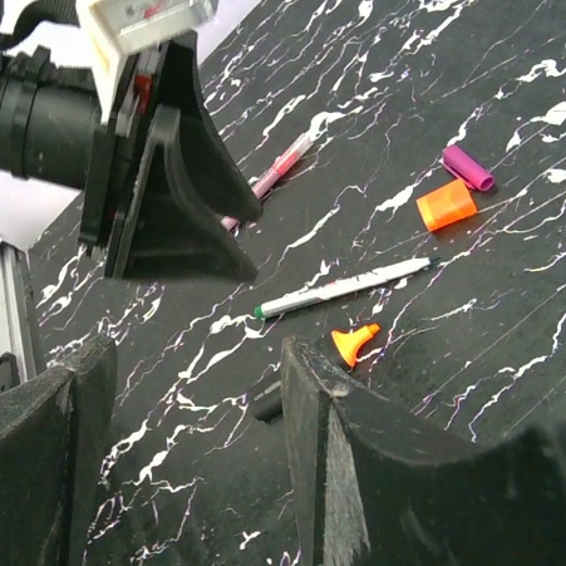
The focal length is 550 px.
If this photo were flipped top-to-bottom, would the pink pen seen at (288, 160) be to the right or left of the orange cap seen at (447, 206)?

Left.

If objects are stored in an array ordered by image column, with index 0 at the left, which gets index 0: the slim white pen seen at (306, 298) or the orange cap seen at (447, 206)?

The slim white pen.

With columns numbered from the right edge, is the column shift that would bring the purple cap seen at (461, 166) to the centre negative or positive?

Positive.

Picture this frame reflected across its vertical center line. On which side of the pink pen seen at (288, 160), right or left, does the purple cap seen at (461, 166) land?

Left.

